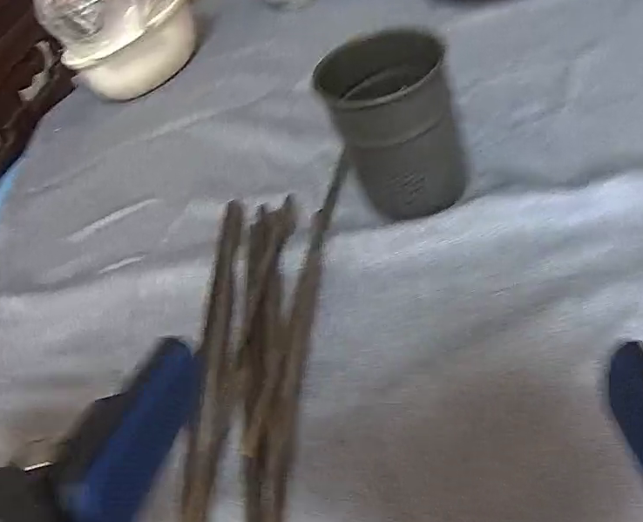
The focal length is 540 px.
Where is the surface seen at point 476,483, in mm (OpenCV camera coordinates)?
(69, 106, 229)

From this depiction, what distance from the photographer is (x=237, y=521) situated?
0.835ft

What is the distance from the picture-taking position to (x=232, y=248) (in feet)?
1.316

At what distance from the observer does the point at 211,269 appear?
0.395 meters

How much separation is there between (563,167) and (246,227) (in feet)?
0.791

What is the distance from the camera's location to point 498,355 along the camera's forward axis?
10.65 inches

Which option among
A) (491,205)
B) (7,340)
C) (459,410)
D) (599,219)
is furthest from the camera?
(7,340)

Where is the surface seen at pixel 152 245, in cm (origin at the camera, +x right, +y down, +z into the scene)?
(-14.3, -1.0, 43.9)

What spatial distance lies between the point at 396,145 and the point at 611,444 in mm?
186

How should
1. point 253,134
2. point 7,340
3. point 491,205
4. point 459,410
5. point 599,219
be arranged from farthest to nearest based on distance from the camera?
point 253,134, point 7,340, point 491,205, point 599,219, point 459,410

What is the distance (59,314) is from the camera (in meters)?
0.419

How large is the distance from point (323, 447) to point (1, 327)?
1.118ft

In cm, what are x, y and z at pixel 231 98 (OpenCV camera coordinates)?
(-10.5, -17.9, 58.0)

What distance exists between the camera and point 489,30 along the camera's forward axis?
1.667ft

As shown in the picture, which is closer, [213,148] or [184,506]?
[184,506]

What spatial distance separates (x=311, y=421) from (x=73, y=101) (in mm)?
716

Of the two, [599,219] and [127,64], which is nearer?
[599,219]

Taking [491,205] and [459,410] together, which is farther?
[491,205]

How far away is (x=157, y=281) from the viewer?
405 millimetres

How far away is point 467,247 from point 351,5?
0.487m

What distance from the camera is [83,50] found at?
1.747 ft

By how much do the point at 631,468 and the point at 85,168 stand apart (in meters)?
0.602

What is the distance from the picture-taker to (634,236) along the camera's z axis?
281 millimetres
